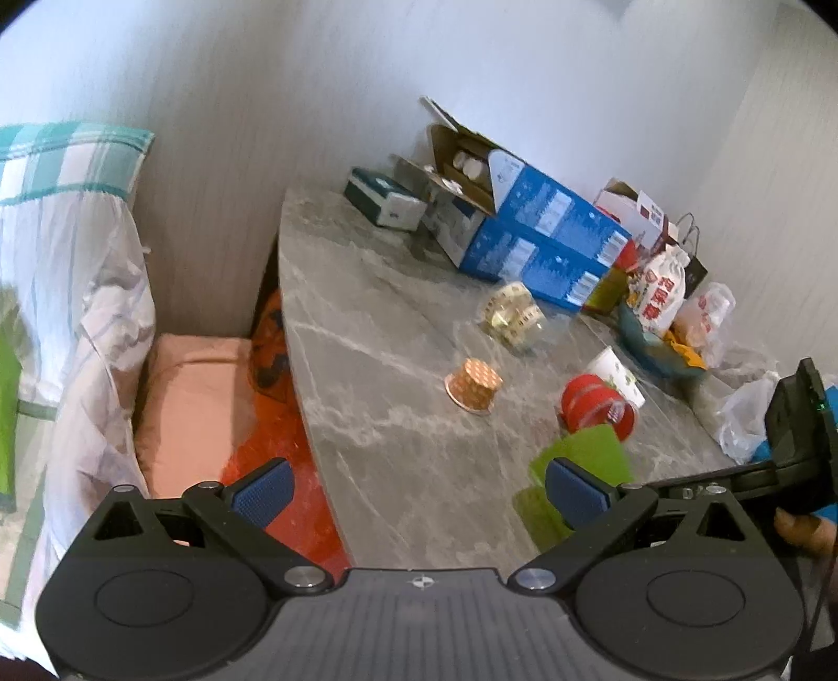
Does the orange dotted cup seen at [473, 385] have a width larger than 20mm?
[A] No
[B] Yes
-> B
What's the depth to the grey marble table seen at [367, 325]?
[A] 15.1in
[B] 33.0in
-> A
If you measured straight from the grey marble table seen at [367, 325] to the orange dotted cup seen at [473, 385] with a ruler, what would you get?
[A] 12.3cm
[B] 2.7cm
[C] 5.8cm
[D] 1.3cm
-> A
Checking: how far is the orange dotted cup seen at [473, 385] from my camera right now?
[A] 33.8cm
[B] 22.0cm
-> A
